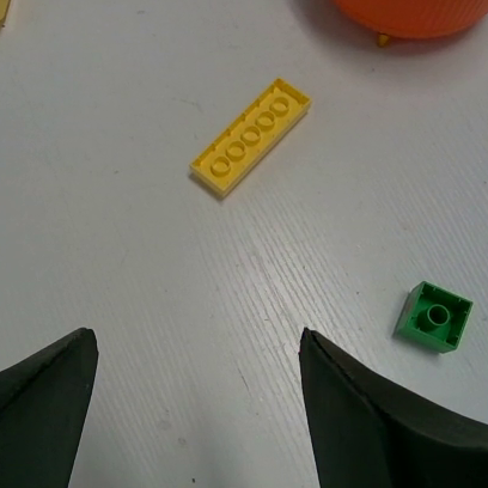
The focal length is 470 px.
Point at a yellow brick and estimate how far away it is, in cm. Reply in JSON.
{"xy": [229, 159], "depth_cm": 32.2}
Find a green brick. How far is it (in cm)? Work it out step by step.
Location: (433, 318)
Edge pixels: (423, 344), (445, 290)
Size in pixels = √((445 − 423)² + (344 − 290)²) = 58 px
True size ≈ 3.5 cm
Depth = focal length × true size ÷ size in pixels = 470 × 3.5 ÷ 58 = 28.4 cm
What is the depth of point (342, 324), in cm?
30.0
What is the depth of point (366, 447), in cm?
8.6
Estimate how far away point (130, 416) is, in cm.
28.8
